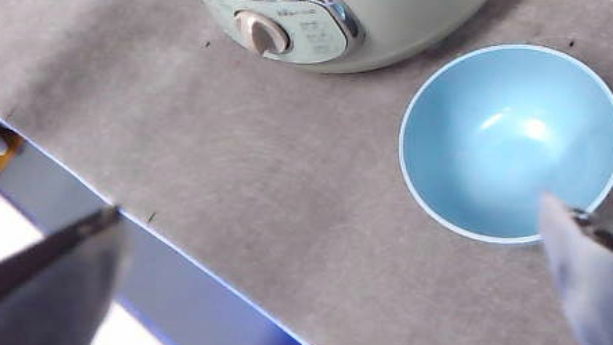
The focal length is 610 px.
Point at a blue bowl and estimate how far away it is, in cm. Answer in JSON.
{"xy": [513, 123], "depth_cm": 38.5}
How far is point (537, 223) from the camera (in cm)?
34.3
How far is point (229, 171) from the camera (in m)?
0.461
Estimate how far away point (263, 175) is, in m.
0.449
